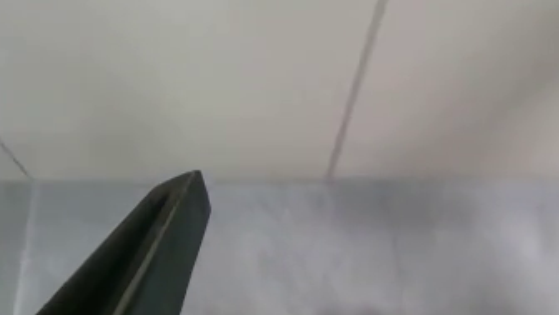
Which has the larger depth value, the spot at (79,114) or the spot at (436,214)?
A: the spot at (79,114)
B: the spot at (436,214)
B
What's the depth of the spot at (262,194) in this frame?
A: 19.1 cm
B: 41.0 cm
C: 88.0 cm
C
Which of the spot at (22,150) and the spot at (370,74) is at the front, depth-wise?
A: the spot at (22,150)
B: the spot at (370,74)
B
